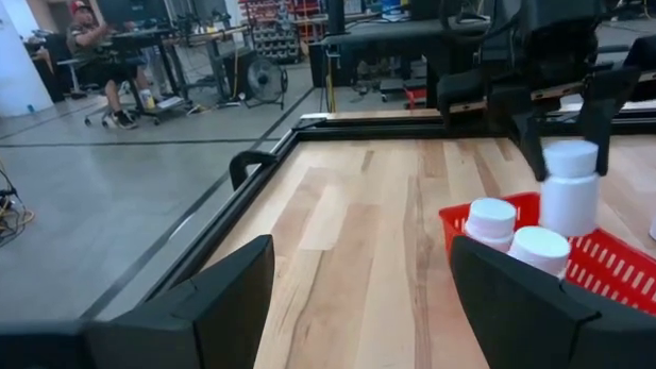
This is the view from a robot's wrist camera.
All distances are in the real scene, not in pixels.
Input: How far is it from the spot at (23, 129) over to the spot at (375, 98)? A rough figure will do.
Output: 4.4 m
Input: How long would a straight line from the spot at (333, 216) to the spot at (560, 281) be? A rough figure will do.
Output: 0.4 m
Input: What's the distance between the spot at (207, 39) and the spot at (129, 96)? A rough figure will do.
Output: 1.1 m
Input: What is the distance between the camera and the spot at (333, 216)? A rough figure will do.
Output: 0.4 m
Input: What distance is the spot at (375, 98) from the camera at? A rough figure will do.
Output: 3.6 m
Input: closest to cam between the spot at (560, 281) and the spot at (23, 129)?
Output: the spot at (560, 281)
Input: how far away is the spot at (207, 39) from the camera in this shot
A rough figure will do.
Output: 4.1 m
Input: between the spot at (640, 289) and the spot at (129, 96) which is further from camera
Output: the spot at (129, 96)
